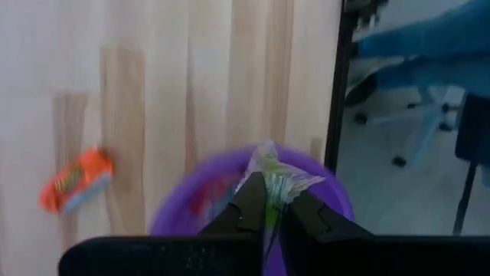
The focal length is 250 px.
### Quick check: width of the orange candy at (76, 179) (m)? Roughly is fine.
0.04

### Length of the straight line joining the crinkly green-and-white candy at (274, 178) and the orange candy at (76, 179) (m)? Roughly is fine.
0.24

